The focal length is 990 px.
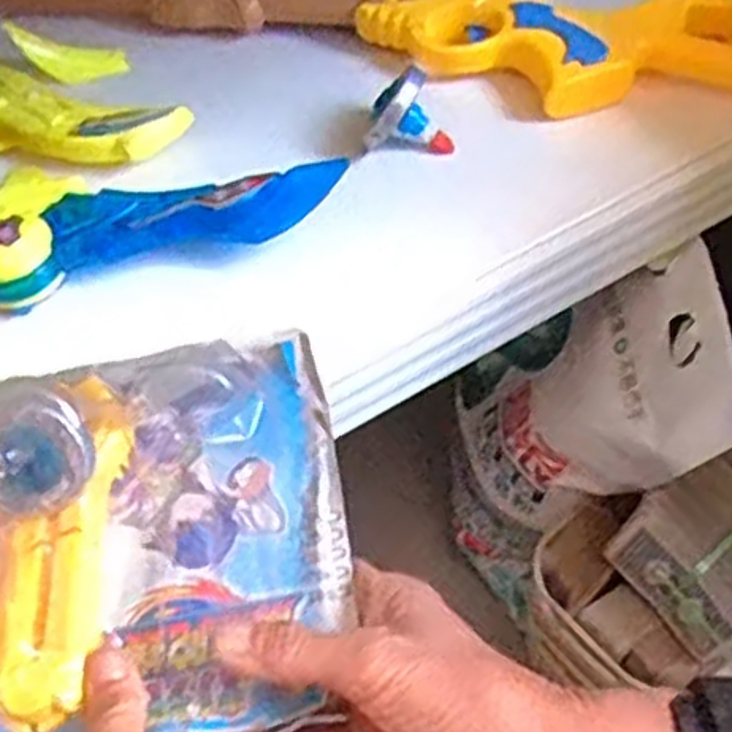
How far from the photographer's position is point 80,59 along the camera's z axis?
0.605 metres

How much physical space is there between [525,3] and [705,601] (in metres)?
0.348

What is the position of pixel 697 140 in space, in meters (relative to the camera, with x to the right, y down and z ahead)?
(0.180, -0.122, 0.540)

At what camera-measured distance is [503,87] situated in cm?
55.9

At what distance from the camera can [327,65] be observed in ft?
1.926

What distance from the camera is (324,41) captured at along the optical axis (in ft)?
1.953

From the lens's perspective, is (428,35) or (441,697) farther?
(428,35)

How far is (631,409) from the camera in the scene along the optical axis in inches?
21.90

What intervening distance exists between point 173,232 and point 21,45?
192mm

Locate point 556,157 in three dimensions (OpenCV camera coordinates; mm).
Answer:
(107, -117, 560)

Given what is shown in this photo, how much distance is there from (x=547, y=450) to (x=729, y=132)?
8.28 inches

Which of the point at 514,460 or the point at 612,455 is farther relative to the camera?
the point at 514,460

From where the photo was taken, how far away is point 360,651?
321mm

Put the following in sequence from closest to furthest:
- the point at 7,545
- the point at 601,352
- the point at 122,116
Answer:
the point at 7,545 → the point at 122,116 → the point at 601,352

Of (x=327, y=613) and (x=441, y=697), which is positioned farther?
(x=327, y=613)

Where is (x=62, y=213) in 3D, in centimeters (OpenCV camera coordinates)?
(-15.2, -7.6, 49.7)

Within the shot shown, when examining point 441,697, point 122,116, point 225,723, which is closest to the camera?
point 441,697

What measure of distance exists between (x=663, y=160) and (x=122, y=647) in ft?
1.246

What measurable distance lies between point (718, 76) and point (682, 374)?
0.162 m

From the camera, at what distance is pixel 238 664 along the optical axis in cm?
33.2

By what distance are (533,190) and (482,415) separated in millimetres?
177

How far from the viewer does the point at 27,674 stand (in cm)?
35.1

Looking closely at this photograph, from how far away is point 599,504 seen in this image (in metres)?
0.623
